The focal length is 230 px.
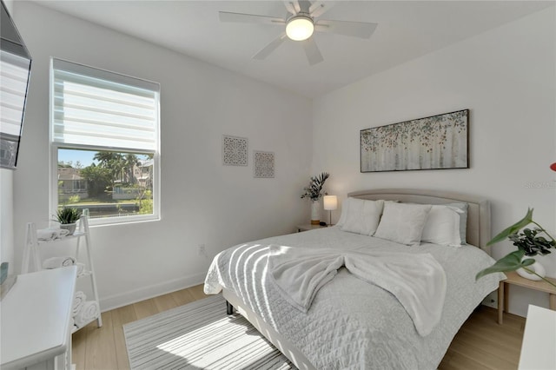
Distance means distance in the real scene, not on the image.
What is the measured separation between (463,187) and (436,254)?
102cm

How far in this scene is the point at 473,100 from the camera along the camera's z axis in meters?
2.49

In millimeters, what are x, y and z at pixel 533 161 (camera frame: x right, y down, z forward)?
(2343, -219, 2150)

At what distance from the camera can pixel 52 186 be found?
212 centimetres

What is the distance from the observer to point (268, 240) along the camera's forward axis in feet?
7.98

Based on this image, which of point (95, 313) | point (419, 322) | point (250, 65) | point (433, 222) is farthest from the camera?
point (250, 65)

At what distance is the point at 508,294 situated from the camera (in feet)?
7.48

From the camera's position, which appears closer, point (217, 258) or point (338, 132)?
point (217, 258)

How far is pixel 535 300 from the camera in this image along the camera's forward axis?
2141mm

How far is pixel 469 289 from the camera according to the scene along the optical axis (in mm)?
1796

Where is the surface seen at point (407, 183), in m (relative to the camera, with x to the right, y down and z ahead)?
(1.66, -0.02, 3.01)

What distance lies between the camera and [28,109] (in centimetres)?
201

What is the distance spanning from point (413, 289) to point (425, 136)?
2117 millimetres

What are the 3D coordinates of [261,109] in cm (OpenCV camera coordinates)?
(-25, -115, 358)

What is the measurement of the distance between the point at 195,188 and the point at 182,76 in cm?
135

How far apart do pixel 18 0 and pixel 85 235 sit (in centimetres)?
205

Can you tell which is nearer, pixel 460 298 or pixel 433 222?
pixel 460 298

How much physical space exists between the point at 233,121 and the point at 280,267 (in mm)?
2258

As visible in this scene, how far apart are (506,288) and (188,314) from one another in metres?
3.09

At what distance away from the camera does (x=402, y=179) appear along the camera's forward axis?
10.0 feet

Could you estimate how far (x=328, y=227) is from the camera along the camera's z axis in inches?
123

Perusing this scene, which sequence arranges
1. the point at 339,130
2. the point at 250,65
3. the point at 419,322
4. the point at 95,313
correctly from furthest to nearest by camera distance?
the point at 339,130 > the point at 250,65 > the point at 95,313 > the point at 419,322

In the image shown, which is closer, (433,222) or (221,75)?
(433,222)
